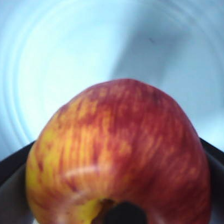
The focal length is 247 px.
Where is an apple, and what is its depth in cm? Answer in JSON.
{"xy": [120, 152], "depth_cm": 7.2}
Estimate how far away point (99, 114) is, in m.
0.079
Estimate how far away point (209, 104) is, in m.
0.167
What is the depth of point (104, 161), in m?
0.071
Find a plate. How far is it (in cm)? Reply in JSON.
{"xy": [123, 37], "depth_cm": 16.6}
